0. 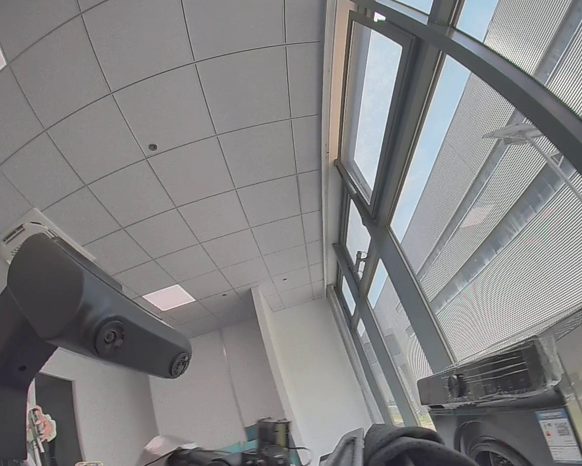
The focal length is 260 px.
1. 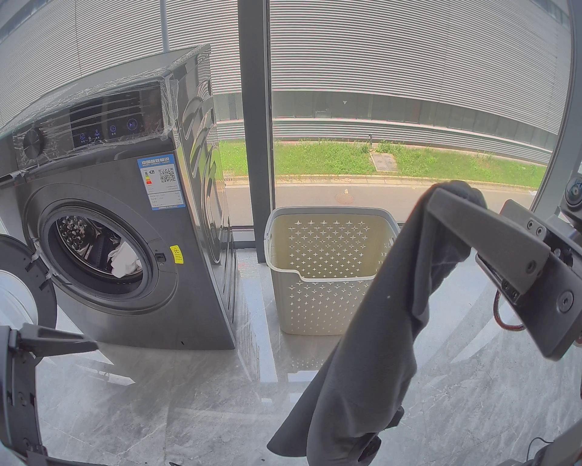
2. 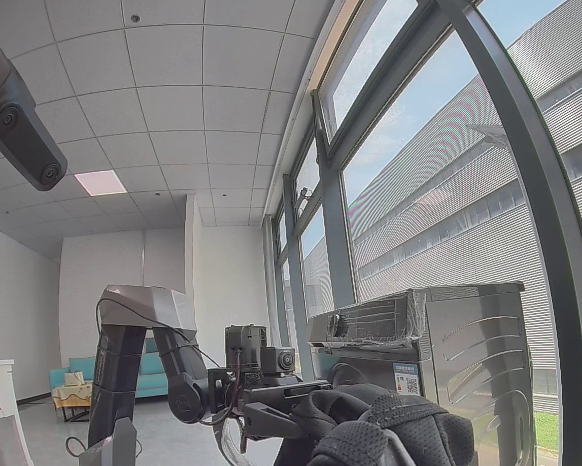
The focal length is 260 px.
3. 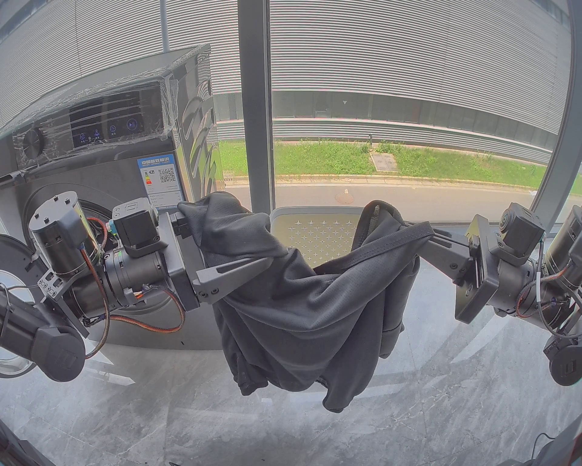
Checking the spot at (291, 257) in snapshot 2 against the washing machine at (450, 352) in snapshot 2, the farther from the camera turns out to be the spot at (291, 257) in snapshot 2.
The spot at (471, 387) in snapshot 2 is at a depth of 0.36m.
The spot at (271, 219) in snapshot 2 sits 5.06m from the camera.
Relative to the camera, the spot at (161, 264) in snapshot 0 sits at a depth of 3.28m.
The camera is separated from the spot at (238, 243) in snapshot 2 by 5.06m.
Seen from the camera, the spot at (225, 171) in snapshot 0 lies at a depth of 2.57m.
